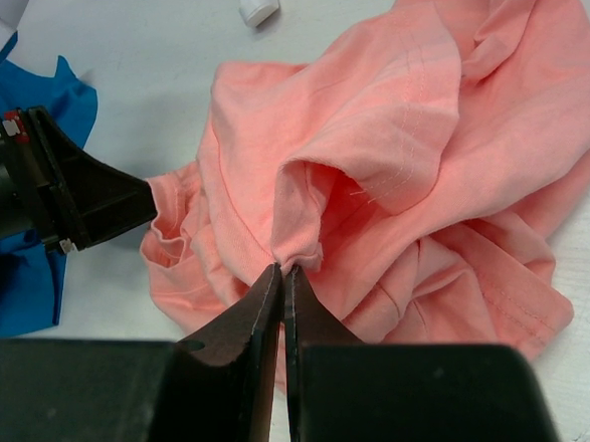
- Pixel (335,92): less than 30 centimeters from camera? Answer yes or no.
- Yes
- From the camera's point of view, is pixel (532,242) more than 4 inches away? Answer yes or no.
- Yes
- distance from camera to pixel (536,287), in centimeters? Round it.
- About 18 centimeters from the camera.
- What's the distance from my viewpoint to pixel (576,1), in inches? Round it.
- 8 inches or so.
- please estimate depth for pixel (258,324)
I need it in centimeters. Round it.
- It's roughly 9 centimeters from the lens.
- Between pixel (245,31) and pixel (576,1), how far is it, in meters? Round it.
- Just about 0.27 meters.
